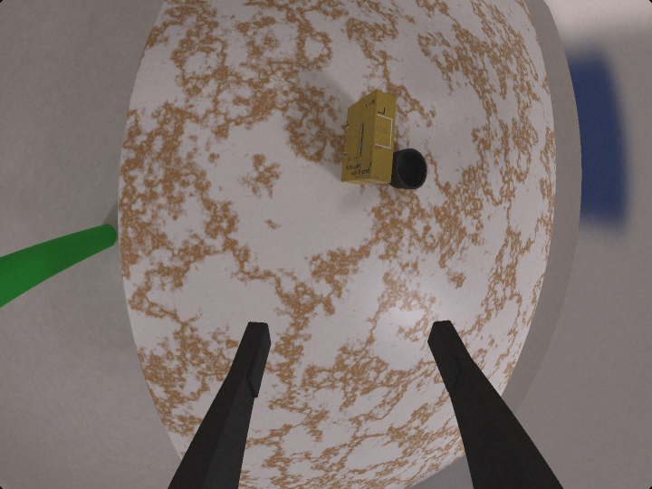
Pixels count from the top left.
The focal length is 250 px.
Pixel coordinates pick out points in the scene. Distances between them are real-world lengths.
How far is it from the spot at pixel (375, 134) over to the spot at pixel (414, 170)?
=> 7.8 cm
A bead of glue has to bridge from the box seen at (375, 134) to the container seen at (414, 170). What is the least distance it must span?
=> 2.0 cm
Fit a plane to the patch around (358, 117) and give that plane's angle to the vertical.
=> 0 degrees
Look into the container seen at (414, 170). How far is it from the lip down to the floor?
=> 1.5 cm
